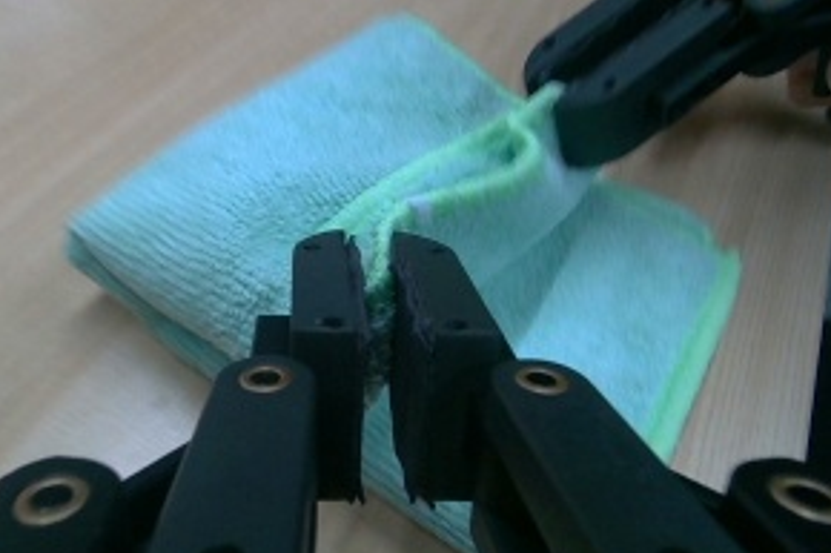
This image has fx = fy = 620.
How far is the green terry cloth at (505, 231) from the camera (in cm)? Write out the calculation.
Real size: about 16.8 cm
Edge pixels: (145, 166), (737, 273)
Apparent size = sqrt((737 - 145)^2 + (273 - 166)^2) = 602 px
Depth = focal length * real size / apparent size = 620 * 16.8 / 602 = 17.3 cm
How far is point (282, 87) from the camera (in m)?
0.172
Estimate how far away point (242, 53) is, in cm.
22.5
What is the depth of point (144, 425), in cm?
14.0
